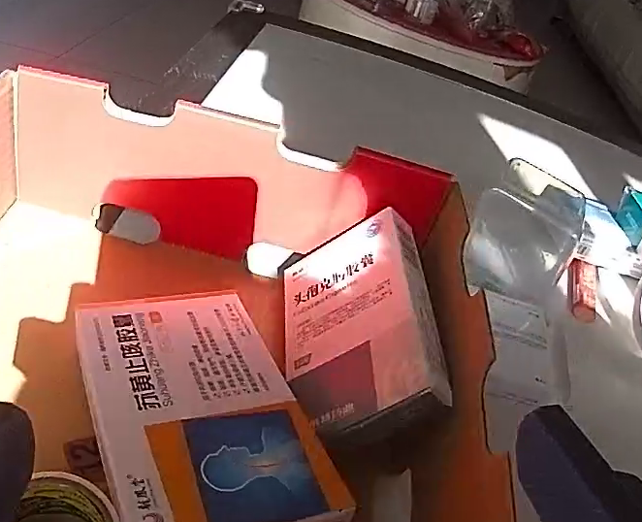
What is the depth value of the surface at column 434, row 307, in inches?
10.3

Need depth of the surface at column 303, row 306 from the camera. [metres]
0.283

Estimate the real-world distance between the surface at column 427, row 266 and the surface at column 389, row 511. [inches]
4.6

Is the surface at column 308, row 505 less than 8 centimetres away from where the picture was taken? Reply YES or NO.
NO

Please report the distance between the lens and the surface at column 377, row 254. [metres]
0.272

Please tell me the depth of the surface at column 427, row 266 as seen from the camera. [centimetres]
28.6

